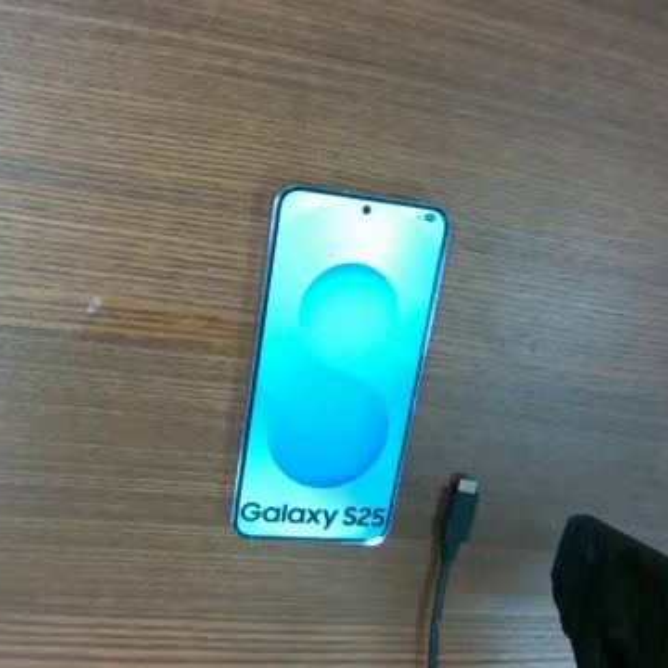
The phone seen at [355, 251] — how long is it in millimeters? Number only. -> 146
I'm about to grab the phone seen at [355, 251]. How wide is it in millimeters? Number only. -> 72
